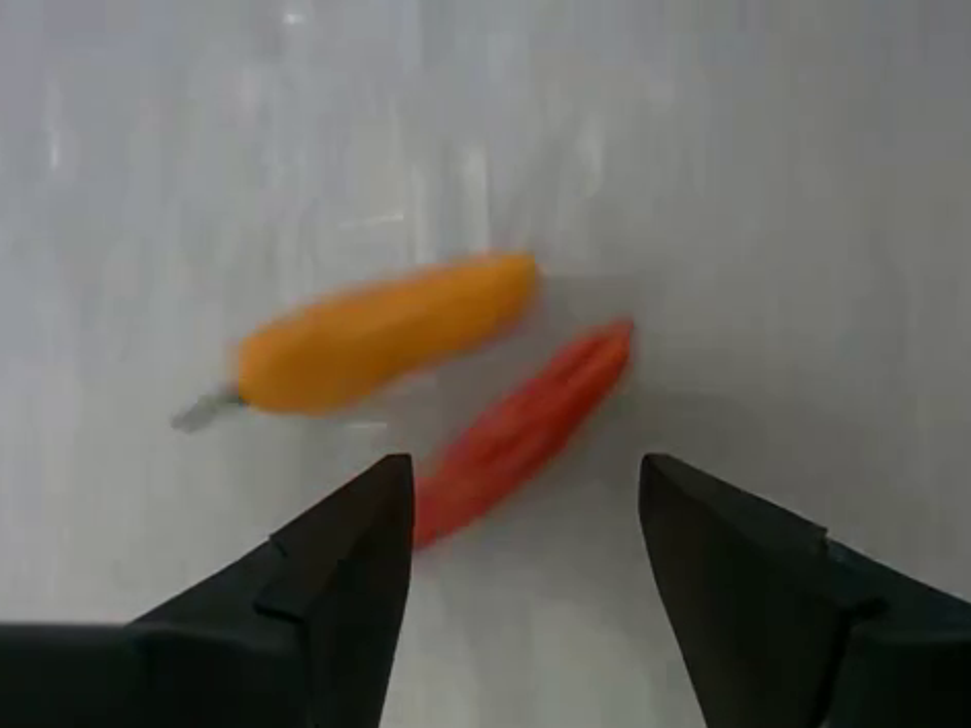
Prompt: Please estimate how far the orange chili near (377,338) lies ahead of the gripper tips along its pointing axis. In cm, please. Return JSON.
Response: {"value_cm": 1.4}

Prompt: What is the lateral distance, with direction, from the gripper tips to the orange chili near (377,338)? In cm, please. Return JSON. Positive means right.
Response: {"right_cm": -2.7}

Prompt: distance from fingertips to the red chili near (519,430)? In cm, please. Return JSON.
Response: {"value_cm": 1.2}

